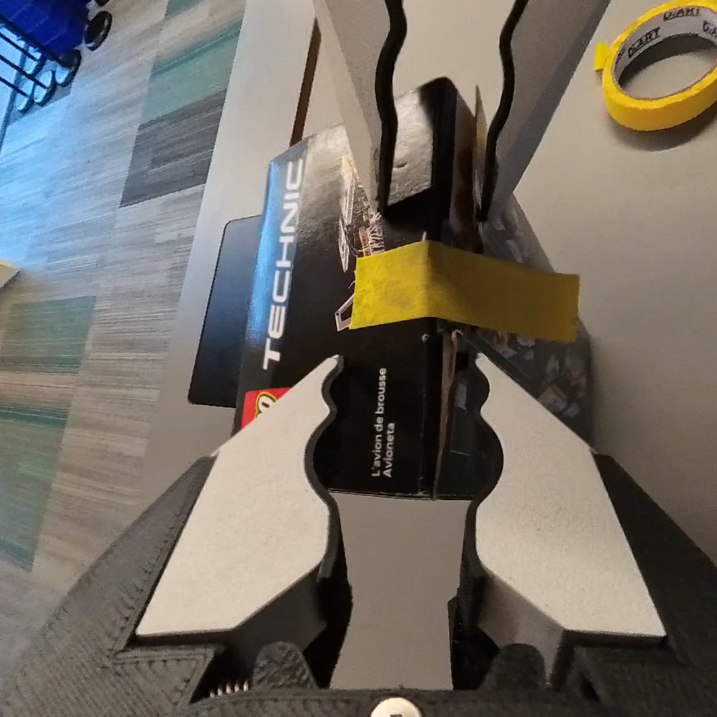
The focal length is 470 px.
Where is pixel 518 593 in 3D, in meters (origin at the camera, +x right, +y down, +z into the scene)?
(0.023, 0.034, 0.062)

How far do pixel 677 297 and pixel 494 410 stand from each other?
322 millimetres

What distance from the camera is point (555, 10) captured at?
0.120 metres

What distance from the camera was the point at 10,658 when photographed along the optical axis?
2.118 meters

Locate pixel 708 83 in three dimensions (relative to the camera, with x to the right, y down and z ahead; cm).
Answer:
(26.5, -20.4, 34.4)

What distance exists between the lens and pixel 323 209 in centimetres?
18.3

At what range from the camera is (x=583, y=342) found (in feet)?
1.076

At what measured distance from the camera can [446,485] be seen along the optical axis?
0.138m

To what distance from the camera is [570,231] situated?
401mm

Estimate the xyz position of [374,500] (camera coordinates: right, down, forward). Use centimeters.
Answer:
(2.0, 13.9, 43.8)

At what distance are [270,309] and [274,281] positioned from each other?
11 mm

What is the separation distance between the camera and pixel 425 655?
36.8 cm

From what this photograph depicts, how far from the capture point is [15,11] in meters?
3.281

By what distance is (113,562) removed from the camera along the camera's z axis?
7.5 centimetres
